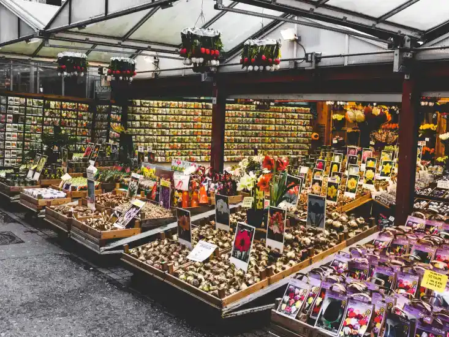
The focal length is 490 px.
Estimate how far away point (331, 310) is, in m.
3.729
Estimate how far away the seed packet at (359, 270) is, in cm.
430.9
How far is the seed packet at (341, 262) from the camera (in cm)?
447.3
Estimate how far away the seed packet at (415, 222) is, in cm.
557.8
